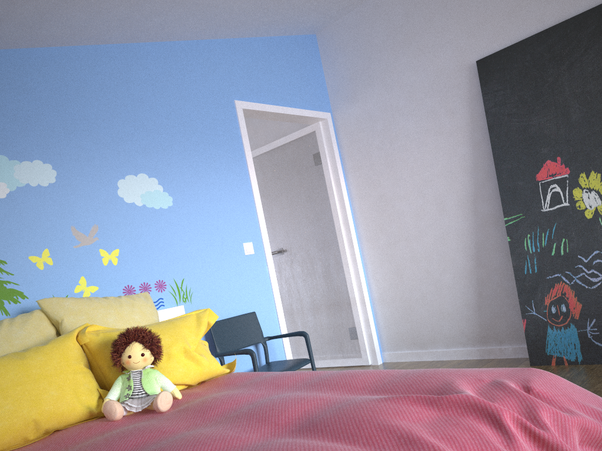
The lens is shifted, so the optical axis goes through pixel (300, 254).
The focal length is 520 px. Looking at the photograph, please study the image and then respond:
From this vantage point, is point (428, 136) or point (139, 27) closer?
point (139, 27)

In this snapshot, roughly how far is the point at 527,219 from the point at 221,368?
84.0 inches

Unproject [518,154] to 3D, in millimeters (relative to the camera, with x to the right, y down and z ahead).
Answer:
(1373, -633, 3290)

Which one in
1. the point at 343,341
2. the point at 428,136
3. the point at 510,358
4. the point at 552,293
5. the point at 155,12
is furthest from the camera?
the point at 343,341

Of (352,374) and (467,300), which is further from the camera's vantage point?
(467,300)

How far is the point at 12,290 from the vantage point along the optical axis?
2427 millimetres

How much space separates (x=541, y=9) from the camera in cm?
320

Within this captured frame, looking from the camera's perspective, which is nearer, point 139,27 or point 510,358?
point 139,27

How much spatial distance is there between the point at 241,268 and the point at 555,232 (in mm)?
1958

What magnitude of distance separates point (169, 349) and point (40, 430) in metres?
0.55

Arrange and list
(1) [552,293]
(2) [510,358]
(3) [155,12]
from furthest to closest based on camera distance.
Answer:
(2) [510,358] > (1) [552,293] > (3) [155,12]

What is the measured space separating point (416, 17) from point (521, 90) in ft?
3.31

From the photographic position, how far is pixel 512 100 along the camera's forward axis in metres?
3.31

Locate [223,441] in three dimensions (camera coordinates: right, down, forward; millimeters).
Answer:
(-195, 471, 1304)

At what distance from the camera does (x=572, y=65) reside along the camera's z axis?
306 centimetres

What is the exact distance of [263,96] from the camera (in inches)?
151

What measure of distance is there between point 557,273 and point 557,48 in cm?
135

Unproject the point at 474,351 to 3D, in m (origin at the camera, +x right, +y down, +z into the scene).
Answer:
(1.24, 0.70, 3.74)

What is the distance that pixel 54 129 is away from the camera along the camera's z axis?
8.86 ft

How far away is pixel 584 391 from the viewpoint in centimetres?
146

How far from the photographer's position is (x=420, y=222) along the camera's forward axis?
3938mm

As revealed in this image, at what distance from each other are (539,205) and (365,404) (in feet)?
7.74

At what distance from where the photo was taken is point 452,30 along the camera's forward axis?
360 centimetres
